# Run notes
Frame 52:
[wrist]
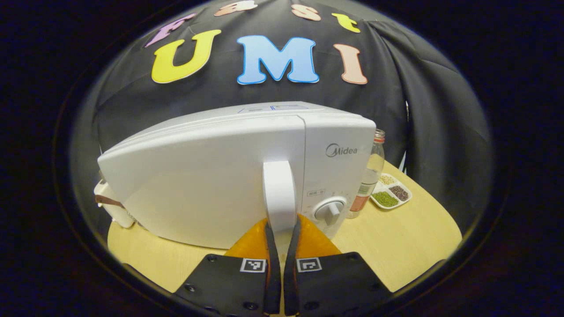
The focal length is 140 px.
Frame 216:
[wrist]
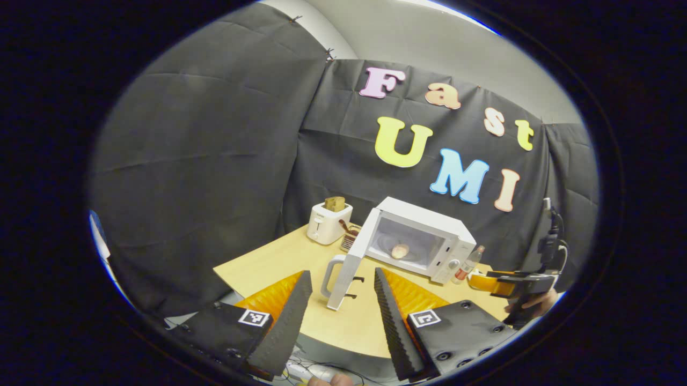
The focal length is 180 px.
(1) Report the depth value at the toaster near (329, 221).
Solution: about 28.3 in
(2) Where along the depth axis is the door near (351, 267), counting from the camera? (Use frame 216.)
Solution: about 13.0 in
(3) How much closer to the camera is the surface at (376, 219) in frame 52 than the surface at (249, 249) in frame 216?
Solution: 27.0 in
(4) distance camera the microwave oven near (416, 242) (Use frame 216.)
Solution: about 29.6 in
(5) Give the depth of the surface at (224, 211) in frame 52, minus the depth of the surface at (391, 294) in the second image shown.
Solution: 1.7 in
